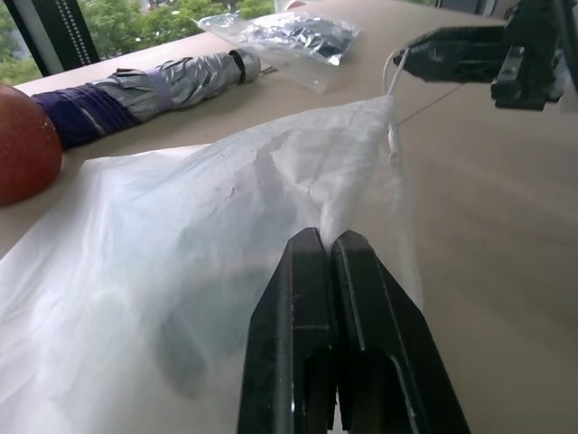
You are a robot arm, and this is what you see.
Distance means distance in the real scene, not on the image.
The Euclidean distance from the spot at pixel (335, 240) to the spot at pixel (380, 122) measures 7 cm.
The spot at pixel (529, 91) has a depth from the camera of 18 cm.
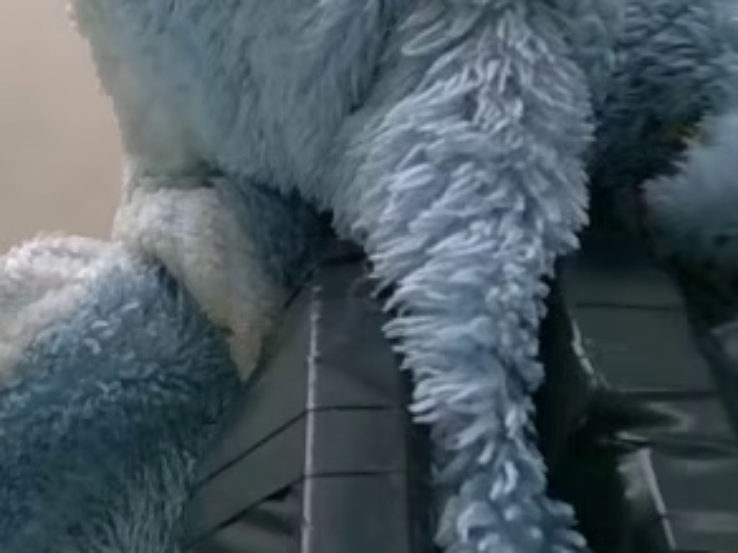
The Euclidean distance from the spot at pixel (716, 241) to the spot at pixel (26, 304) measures 6 cm.
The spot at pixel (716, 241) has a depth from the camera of 8 cm.
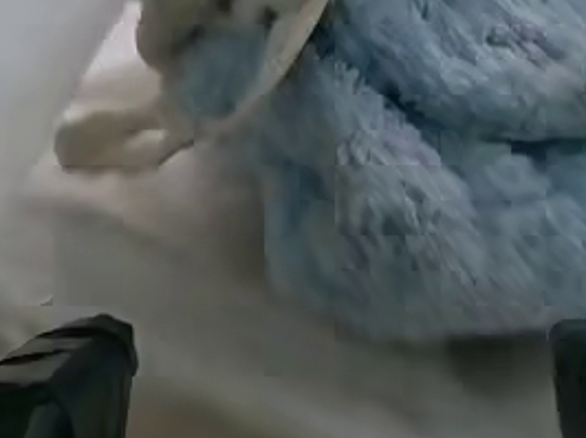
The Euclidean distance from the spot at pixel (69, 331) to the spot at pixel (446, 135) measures 6 cm.
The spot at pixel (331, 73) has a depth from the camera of 12 cm.
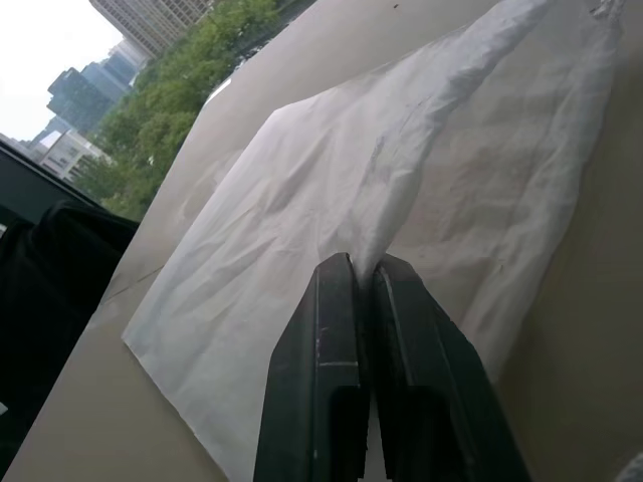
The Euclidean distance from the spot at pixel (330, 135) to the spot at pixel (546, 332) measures 16 cm.
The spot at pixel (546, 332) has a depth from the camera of 9 cm.
